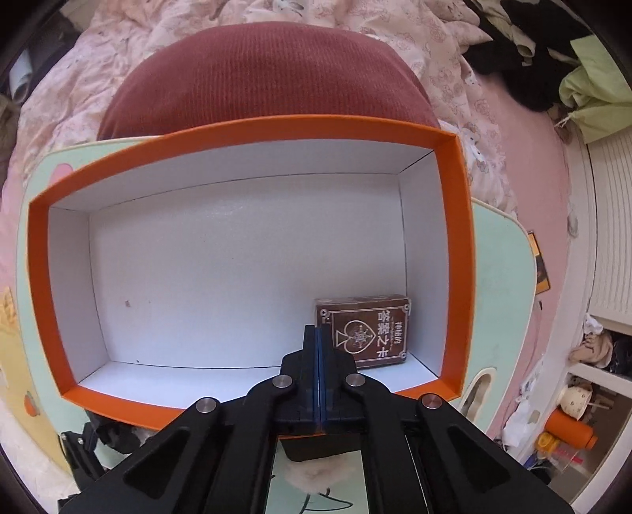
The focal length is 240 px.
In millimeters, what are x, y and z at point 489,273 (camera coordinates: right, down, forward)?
(173, 3, 201)

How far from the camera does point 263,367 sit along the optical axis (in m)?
0.153

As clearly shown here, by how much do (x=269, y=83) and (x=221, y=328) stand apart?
16.8 centimetres

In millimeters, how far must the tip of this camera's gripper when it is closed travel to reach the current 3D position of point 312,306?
29

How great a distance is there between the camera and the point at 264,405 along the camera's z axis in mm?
66

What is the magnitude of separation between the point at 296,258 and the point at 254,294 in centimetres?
3.5

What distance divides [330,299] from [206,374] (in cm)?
9.7

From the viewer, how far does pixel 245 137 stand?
0.099 meters

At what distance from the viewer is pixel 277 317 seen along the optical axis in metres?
0.151

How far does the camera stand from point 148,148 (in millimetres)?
86

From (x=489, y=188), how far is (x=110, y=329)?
2.230ft

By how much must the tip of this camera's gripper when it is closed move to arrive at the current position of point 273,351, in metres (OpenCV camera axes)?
(-0.028, 0.016, 0.023)

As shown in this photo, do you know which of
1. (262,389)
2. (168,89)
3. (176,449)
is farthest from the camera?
(168,89)

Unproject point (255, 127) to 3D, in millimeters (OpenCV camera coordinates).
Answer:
(-27, -64, 94)

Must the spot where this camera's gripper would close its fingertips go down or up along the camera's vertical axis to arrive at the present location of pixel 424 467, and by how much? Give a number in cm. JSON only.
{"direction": "down", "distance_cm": 2.3}

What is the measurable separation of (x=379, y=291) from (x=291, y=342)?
0.068 metres

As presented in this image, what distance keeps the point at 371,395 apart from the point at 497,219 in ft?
0.778

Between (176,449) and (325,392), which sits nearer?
(176,449)

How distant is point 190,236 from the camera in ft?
0.452

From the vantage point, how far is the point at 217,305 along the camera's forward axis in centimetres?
14.4

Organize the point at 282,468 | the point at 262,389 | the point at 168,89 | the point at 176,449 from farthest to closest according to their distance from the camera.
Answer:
the point at 282,468
the point at 168,89
the point at 262,389
the point at 176,449

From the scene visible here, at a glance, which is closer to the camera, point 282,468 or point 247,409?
point 247,409

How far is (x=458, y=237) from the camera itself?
116mm

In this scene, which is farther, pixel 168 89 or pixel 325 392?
pixel 168 89

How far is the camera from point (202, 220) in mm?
139

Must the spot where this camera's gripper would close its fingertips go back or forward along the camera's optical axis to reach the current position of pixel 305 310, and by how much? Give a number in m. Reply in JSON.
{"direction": "forward", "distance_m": 0.025}

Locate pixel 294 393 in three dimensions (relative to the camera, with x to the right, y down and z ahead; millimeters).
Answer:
(-7, 42, 77)
